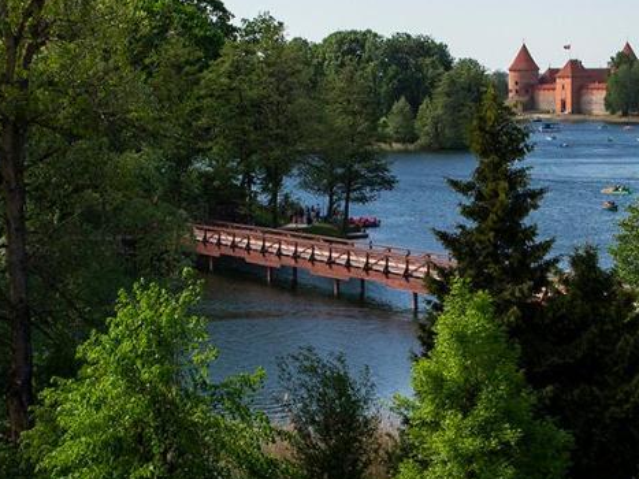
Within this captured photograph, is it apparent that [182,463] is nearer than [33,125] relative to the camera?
Yes

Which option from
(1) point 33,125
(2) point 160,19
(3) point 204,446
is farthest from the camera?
(2) point 160,19

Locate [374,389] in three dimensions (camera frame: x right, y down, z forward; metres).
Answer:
(1.43, 3.91, 37.06)

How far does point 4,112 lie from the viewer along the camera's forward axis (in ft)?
87.8

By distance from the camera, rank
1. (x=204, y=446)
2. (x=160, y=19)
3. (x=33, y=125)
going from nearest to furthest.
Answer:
(x=204, y=446) → (x=33, y=125) → (x=160, y=19)

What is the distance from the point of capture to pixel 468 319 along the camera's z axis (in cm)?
2523

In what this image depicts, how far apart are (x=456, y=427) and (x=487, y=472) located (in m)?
0.97

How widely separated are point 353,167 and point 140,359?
50.4m

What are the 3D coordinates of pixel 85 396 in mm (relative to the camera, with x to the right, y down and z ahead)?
(-3502, 2362, 21665)

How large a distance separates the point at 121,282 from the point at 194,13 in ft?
111

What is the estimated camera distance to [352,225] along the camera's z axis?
2924 inches

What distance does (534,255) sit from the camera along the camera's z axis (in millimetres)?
30165

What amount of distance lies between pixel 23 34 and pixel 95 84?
1700 mm

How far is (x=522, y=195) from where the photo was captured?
30.8 m

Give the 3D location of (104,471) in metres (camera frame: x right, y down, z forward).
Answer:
(-3.20, 3.47, 21.44)

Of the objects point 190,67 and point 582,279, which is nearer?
point 582,279

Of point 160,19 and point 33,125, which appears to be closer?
point 33,125

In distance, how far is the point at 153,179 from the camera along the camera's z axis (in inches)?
1496

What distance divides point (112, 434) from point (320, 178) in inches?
1972

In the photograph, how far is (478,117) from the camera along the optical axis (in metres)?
30.9

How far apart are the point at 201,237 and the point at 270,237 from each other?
127 inches

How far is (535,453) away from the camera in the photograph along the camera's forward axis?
25.6 meters

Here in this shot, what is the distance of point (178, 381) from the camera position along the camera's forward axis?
865 inches
